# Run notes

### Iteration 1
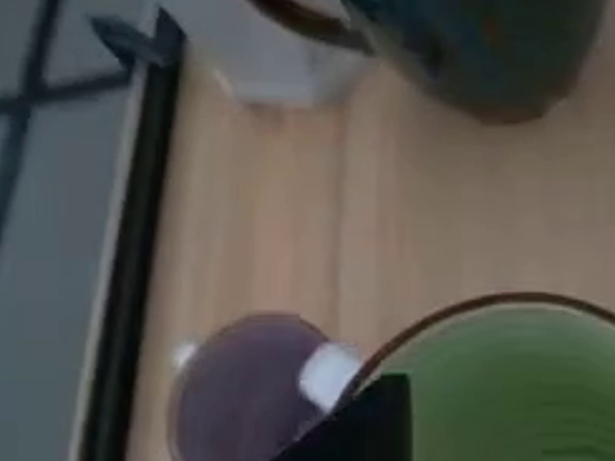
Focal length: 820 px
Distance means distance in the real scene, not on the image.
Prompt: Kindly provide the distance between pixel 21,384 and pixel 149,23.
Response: 121.5 cm

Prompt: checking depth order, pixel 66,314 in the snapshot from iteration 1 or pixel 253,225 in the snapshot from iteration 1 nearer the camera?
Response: pixel 253,225 in the snapshot from iteration 1

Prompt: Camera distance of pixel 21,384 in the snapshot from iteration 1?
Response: 169.1 cm


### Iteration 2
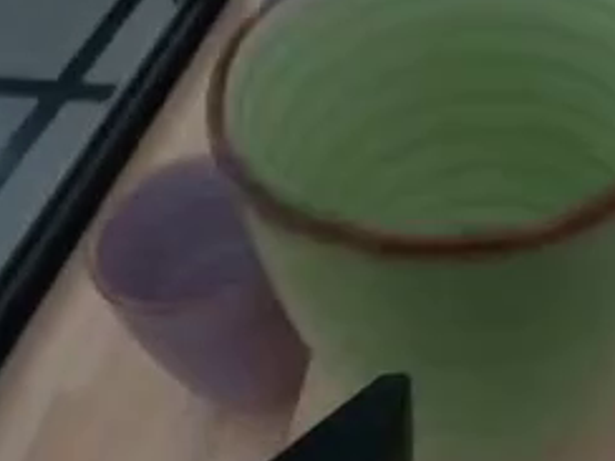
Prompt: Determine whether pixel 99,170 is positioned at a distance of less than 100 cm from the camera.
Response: yes

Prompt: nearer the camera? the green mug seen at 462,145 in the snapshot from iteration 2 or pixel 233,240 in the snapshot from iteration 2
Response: the green mug seen at 462,145 in the snapshot from iteration 2


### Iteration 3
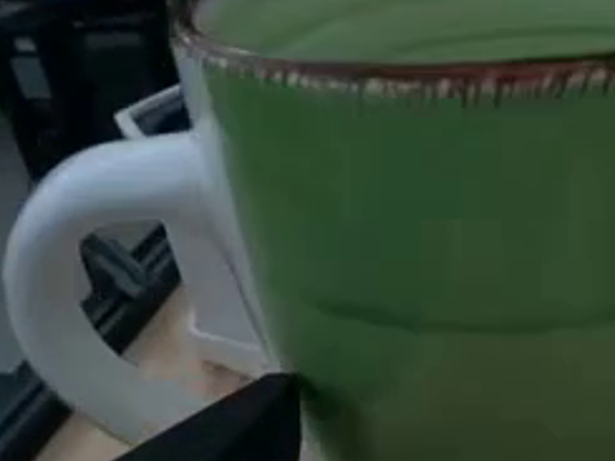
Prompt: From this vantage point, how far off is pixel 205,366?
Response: 46.5 cm

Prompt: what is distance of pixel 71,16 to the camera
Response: 282.5 cm

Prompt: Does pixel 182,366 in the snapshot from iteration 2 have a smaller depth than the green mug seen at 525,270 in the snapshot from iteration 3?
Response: no


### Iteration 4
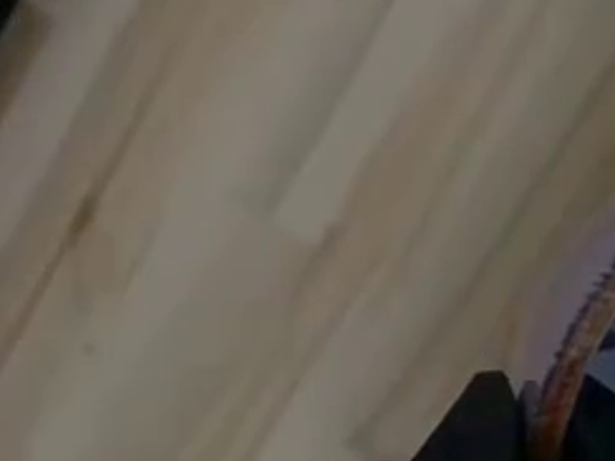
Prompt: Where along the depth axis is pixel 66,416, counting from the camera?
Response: 36.3 cm

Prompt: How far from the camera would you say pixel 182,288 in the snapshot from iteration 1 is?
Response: 53.8 cm

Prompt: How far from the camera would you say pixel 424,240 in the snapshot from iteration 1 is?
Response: 31.1 cm

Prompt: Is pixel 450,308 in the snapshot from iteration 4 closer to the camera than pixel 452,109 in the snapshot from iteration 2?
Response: no

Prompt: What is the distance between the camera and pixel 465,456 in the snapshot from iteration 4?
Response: 7.6 cm

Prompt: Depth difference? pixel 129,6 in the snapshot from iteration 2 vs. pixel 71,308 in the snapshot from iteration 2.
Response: 190.3 cm

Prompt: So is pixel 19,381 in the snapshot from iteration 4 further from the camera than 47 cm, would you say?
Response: no

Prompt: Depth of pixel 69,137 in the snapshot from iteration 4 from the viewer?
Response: 35.7 cm

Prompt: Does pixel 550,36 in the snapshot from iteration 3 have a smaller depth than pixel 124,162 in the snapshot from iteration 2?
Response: yes

